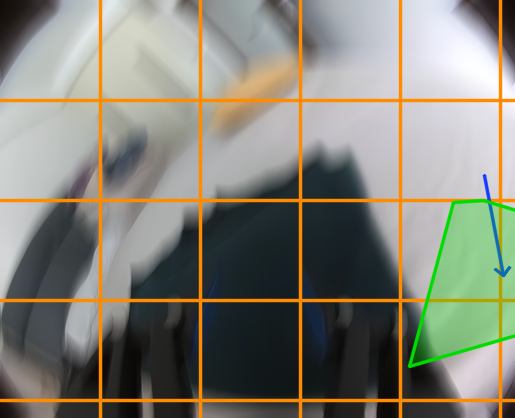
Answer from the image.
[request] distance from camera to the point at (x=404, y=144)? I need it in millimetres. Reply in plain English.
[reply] The point at (x=404, y=144) is at a depth of 183 millimetres.
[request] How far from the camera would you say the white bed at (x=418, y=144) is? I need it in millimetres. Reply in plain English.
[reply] Relative to the camera, the white bed at (x=418, y=144) sits at a depth of 167 millimetres.
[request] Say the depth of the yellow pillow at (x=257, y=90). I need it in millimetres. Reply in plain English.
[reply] The yellow pillow at (x=257, y=90) has a depth from the camera of 625 millimetres.
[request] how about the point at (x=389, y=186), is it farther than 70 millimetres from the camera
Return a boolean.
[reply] True
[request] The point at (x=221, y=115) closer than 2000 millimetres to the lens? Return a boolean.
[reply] True
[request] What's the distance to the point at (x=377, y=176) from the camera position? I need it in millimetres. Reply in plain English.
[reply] From the viewpoint of this photo, the point at (x=377, y=176) is 189 millimetres away.
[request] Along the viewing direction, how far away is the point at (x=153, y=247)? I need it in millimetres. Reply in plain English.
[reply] The point at (x=153, y=247) has a depth from the camera of 483 millimetres.
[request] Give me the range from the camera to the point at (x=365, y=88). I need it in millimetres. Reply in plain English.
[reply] The camera sees the point at (x=365, y=88) at a depth of 303 millimetres.
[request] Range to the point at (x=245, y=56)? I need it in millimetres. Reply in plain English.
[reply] The range from the camera to the point at (x=245, y=56) is 2507 millimetres.
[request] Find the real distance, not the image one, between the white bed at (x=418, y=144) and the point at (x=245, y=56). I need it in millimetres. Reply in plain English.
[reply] The white bed at (x=418, y=144) and the point at (x=245, y=56) sit about 3563 millimetres from each other.
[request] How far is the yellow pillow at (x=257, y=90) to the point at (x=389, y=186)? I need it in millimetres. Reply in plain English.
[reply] Between the yellow pillow at (x=257, y=90) and the point at (x=389, y=186), the distance is 652 millimetres.
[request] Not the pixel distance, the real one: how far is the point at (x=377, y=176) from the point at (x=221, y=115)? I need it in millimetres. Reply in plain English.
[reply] Measured point to point, the point at (x=377, y=176) and the point at (x=221, y=115) are 623 millimetres apart.
